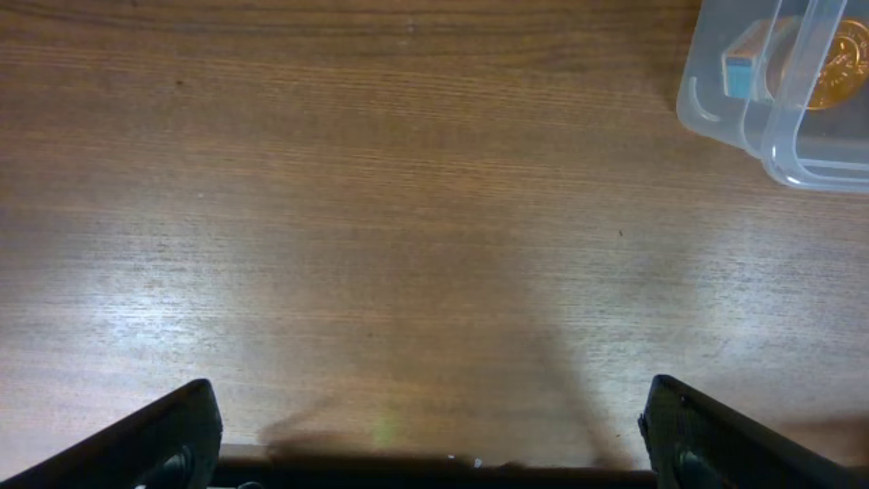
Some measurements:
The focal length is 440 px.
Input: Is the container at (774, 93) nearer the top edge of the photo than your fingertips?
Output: Yes.
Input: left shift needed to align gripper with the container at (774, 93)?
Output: No.
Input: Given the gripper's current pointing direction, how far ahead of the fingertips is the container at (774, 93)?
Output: Approx. 10.3 centimetres.
